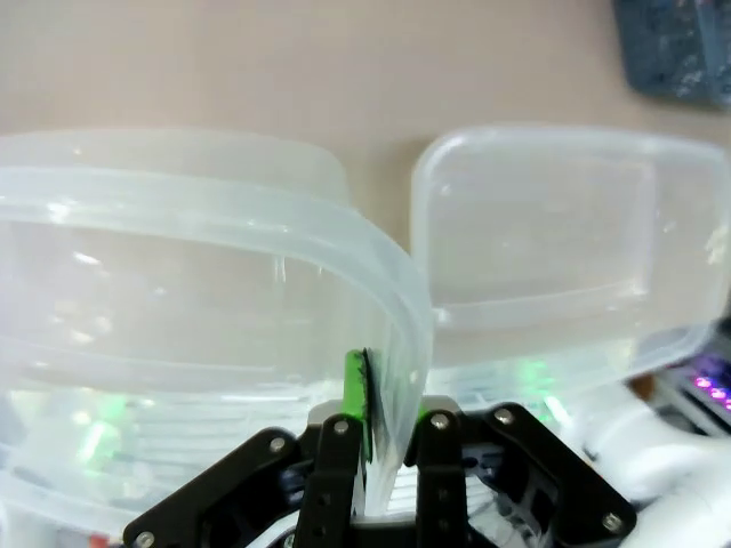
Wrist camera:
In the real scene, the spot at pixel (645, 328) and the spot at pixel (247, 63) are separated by 52.6cm, point to point.
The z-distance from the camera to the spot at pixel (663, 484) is 36.1cm.
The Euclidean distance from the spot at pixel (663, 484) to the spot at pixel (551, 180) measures 38.2cm.
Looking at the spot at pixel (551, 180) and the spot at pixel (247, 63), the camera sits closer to the spot at pixel (247, 63).
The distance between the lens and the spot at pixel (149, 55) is 28.2cm.
